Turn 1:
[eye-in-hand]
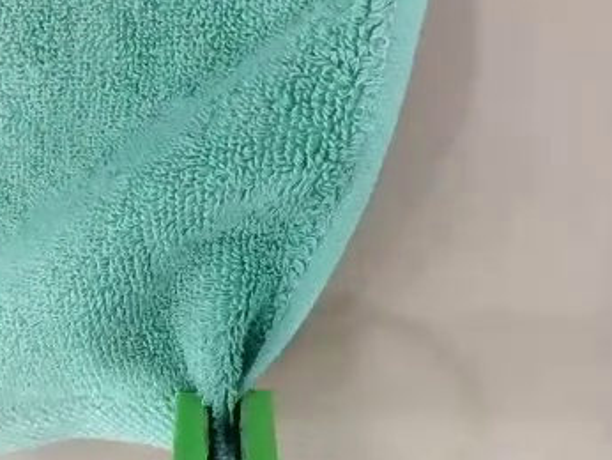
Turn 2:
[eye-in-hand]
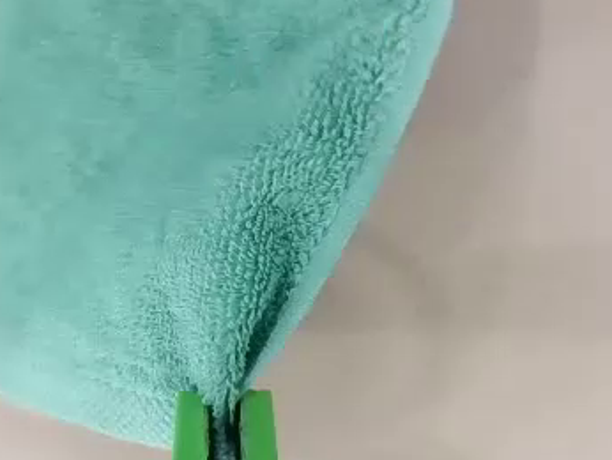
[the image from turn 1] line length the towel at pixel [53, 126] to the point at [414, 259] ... 9.6 centimetres
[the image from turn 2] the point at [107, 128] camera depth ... 19.7 centimetres
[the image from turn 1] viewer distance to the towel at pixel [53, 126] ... 14.9 centimetres
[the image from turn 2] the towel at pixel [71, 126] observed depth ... 19.7 centimetres
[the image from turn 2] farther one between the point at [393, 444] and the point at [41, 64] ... the point at [393, 444]
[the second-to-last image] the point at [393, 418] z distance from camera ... 17.9 centimetres
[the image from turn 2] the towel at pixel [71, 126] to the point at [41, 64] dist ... 2.3 centimetres
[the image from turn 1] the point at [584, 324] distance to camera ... 16.9 centimetres
